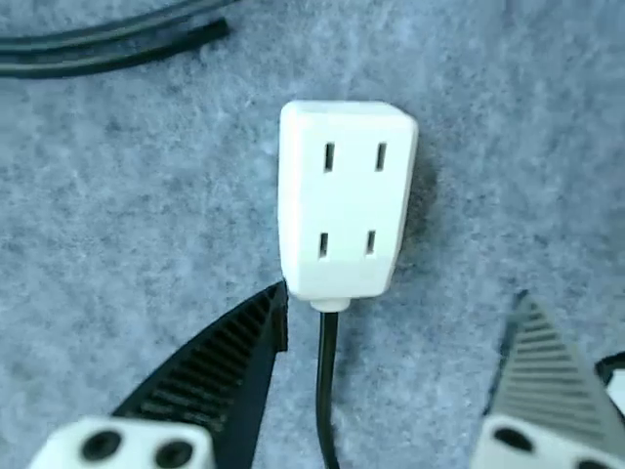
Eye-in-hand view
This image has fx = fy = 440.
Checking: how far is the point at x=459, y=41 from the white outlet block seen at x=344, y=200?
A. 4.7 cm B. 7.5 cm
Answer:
A.
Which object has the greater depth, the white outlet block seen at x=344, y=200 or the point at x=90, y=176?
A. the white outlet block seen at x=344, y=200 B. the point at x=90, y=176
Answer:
B.
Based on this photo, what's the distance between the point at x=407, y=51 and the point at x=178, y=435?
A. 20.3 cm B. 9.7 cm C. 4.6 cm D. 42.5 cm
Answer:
B.
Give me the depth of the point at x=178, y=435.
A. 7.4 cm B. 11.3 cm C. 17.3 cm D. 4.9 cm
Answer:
A.
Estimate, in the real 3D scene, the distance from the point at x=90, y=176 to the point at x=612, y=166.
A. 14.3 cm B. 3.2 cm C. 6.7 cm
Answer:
A.
